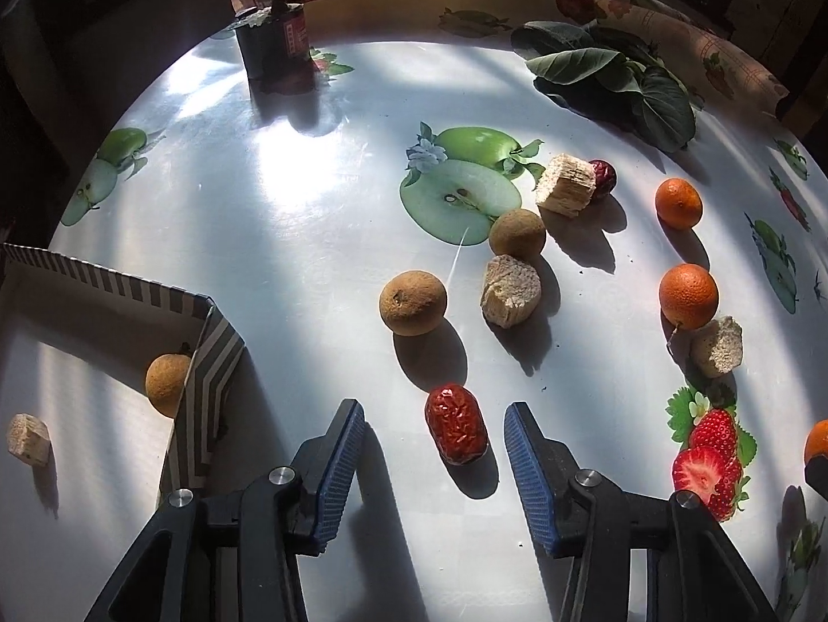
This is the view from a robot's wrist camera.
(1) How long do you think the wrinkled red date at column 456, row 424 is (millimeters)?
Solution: 28 mm
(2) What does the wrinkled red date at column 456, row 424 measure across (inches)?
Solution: 0.7 in
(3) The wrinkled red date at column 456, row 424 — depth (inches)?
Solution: 4.5 in
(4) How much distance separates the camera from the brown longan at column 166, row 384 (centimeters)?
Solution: 9.7 cm
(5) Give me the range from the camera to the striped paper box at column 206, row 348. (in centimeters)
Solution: 9.8 cm
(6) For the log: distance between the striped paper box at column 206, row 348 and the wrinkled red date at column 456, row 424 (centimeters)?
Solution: 8.7 cm
